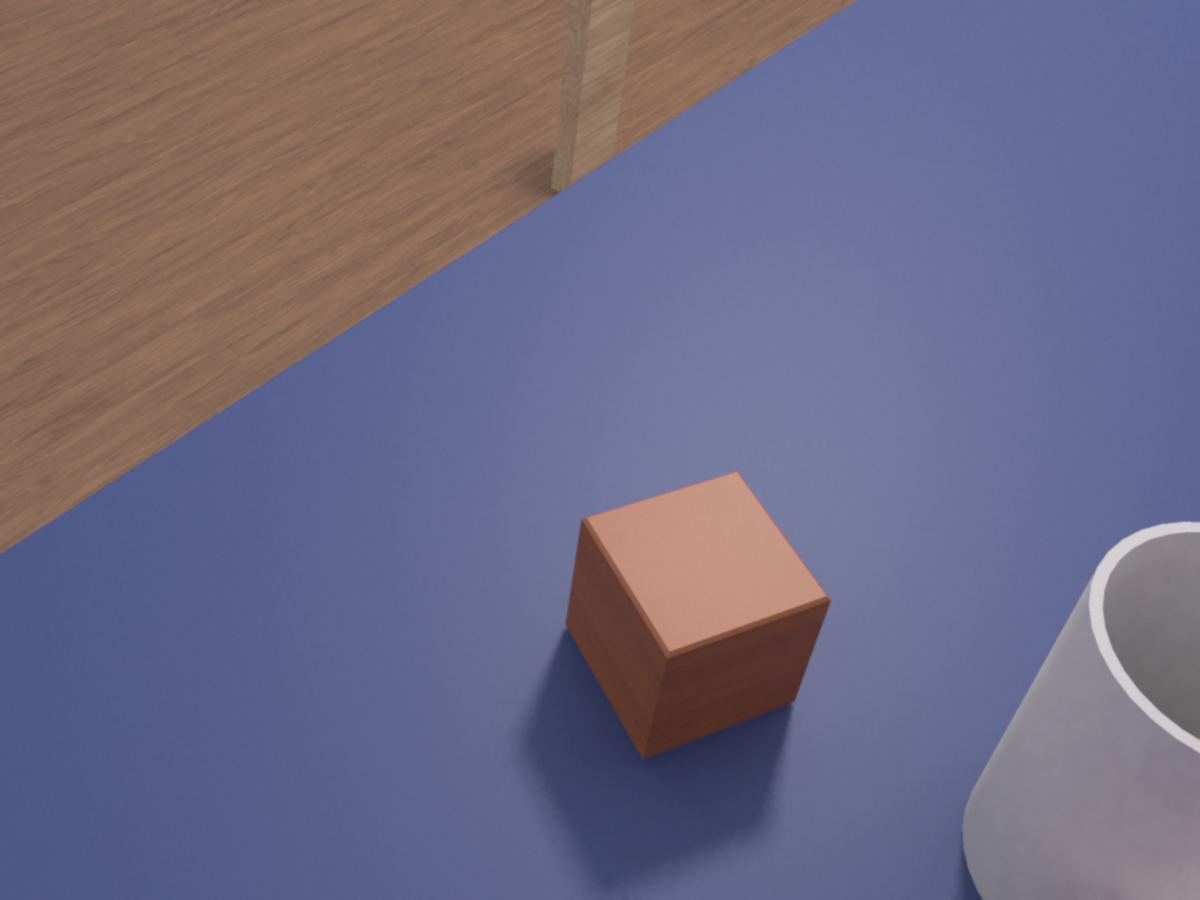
The surface at (1089, 623) and the cube near (692, 611) are 9.8cm apart.
Comparing how far the cube near (692, 611) and the surface at (1089, 623) are from the camera, the farther is the cube near (692, 611).
Looking through the camera, the surface at (871, 422) is about 49.5cm away.
A string stretched from the surface at (658, 547) to the surface at (964, 843) would measure 11.3cm.
The vector from the surface at (1084, 761) to the surface at (871, 422) has a length of 18.9cm.
Along the depth axis, the surface at (206, 400) lies beyond the surface at (1084, 761) by 136.5cm.
Relative to the camera, the surface at (964, 843) sits at a depth of 38.6cm.
The distance between the lens and the surface at (658, 547) is 38.3cm.
